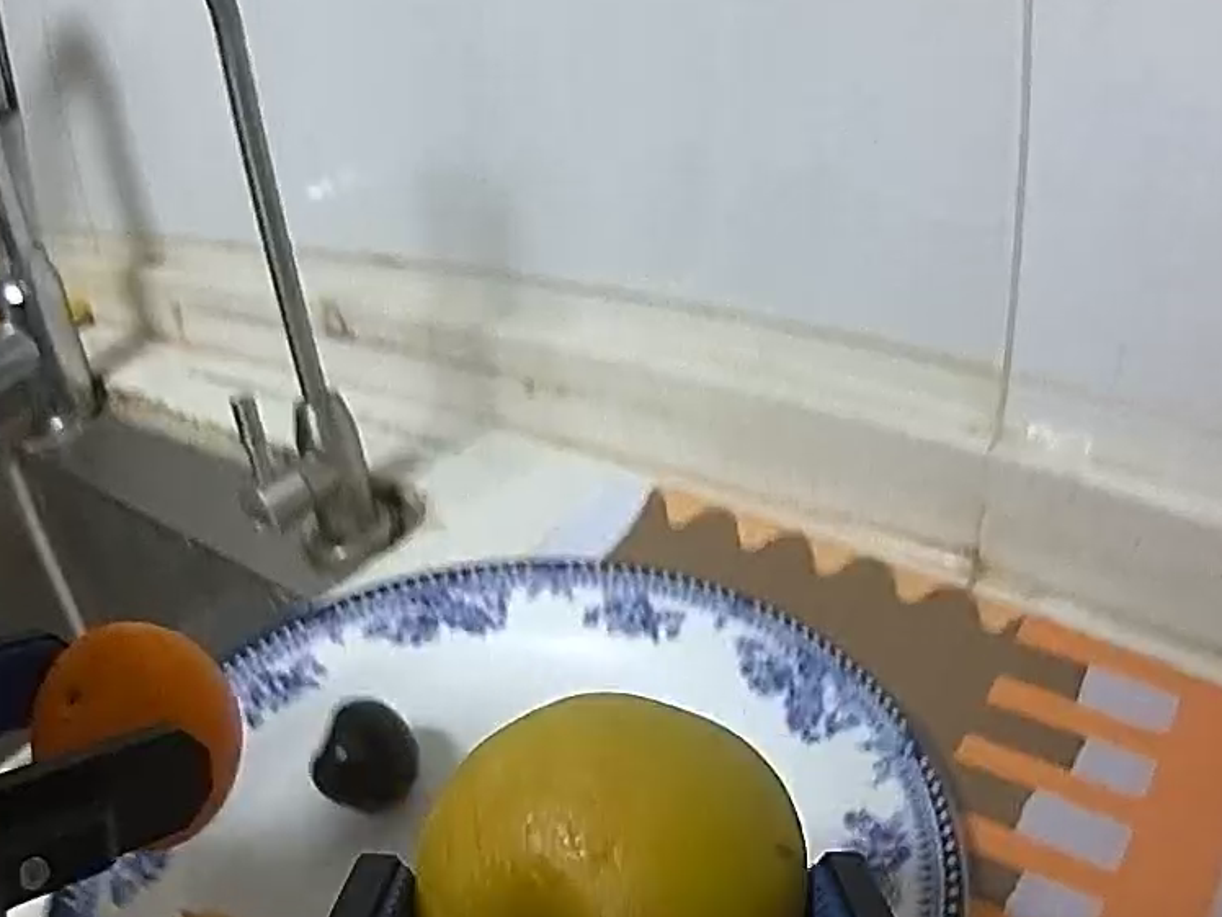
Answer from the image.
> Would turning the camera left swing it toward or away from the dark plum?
Toward
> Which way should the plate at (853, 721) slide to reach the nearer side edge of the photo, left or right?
Right
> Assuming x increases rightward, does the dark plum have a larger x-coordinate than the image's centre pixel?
No
